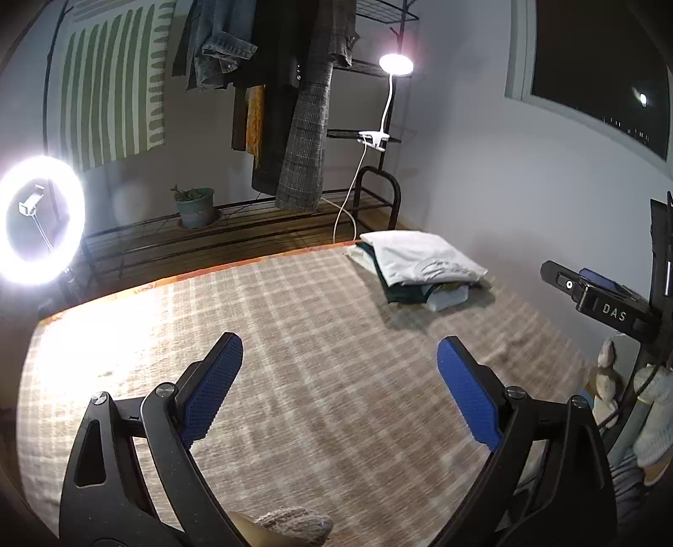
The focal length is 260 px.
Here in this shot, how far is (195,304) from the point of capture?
0.429m

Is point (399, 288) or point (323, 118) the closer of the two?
point (399, 288)

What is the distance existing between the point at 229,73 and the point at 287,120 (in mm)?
245

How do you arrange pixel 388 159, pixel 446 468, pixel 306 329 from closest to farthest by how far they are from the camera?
pixel 446 468 → pixel 306 329 → pixel 388 159

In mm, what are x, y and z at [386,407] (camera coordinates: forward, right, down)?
(311, 67, 190)

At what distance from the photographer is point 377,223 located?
60.66 inches

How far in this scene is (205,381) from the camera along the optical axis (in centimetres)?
7.6

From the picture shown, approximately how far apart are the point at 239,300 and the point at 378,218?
4.226 ft

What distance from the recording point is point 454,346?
0.328 feet

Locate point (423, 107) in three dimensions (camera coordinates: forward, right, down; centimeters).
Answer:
(121.1, 48.8, -90.0)

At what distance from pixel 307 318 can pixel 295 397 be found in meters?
0.151

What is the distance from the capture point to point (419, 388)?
0.337 m

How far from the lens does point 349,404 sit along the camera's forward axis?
12.22 inches

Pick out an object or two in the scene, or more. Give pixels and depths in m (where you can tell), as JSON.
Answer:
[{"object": "ring light", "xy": [40, 219]}, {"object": "potted plant", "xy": [194, 206], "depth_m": 0.785}, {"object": "clip lamp", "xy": [396, 65], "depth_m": 0.621}, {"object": "checked beige blanket", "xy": [295, 320], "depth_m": 0.427}]

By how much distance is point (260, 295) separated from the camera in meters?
0.469

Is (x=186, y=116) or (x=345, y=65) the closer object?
(x=345, y=65)

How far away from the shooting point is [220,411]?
0.273 meters

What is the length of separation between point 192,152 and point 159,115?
1.875ft
